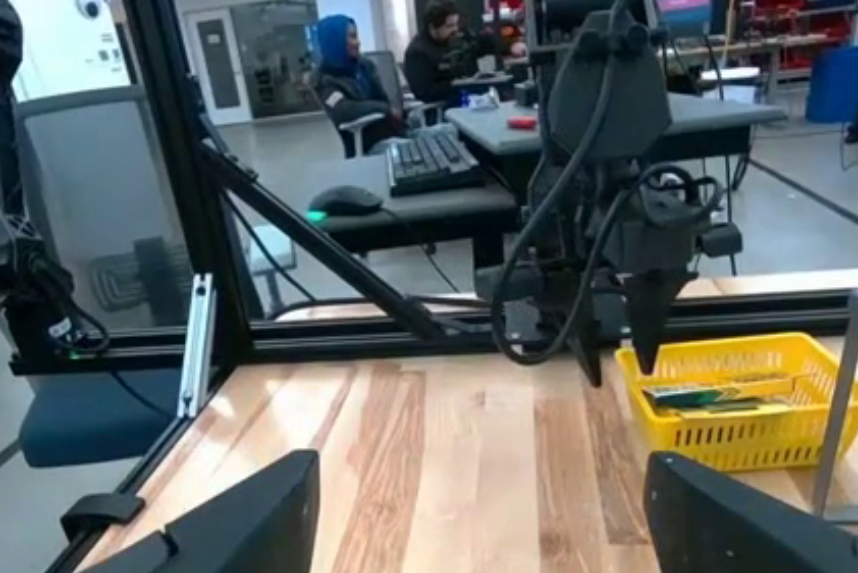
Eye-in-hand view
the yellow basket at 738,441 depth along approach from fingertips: 305 millimeters.
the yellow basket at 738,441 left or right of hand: Right.
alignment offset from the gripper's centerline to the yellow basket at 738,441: 203 millimeters to the right / 150 millimeters down.
